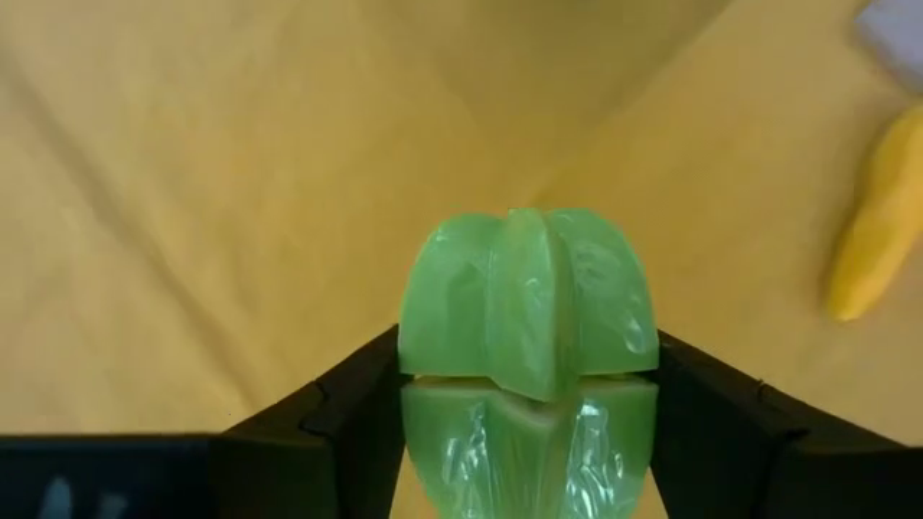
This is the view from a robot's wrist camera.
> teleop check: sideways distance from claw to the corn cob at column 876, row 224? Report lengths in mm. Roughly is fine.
Something like 106 millimetres right.
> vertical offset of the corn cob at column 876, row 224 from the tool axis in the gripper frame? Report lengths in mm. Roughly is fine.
The up/down offset of the corn cob at column 876, row 224 from the tool axis, in the gripper's own frame, is 21 millimetres up.
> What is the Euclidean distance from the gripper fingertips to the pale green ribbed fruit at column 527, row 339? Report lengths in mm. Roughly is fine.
The pale green ribbed fruit at column 527, row 339 is 28 millimetres away.
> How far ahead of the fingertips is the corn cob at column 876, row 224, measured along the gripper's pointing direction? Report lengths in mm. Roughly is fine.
Estimated 31 millimetres.
